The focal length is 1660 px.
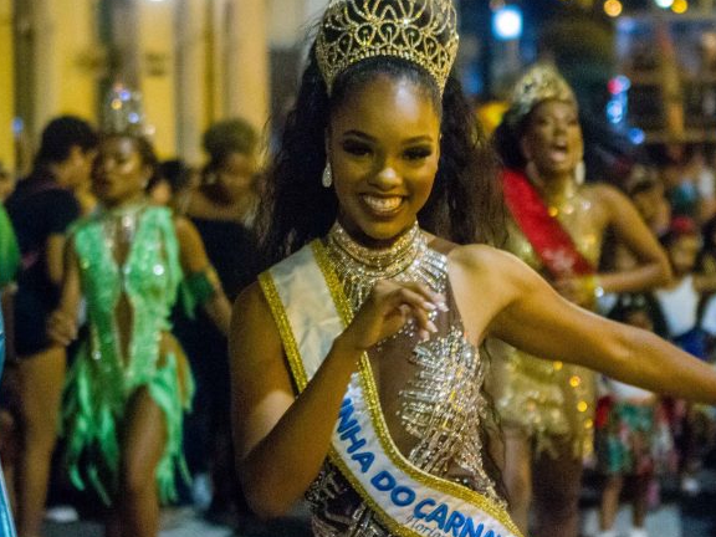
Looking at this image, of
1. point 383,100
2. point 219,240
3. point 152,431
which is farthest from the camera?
point 219,240

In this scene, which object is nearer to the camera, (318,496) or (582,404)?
(318,496)

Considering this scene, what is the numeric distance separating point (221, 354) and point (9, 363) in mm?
1628

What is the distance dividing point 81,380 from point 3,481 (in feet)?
9.56

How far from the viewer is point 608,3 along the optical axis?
215 feet

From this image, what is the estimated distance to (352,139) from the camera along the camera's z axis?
2.96 m

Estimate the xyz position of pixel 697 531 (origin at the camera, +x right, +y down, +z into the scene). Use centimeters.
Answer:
(187, 145, 913)

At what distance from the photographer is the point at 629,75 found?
29.5 m

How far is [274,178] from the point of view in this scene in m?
3.35

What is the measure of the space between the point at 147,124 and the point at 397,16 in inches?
176

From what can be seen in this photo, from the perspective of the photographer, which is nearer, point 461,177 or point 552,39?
point 461,177

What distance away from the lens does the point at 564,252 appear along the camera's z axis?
668cm

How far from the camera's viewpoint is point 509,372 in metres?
6.64

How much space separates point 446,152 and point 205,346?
5933 millimetres

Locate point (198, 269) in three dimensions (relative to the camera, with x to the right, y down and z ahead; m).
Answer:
(-0.67, 0.00, 6.94)

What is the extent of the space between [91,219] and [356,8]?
399cm

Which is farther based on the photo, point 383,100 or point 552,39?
point 552,39

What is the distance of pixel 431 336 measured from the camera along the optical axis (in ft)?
9.99

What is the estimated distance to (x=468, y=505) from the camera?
303 centimetres

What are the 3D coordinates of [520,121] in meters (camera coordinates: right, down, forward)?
(0.66, -0.60, 6.77)

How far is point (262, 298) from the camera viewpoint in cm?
308

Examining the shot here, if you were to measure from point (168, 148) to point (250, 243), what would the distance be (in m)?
21.1

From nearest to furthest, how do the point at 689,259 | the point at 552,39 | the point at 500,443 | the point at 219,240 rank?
the point at 500,443 → the point at 219,240 → the point at 689,259 → the point at 552,39
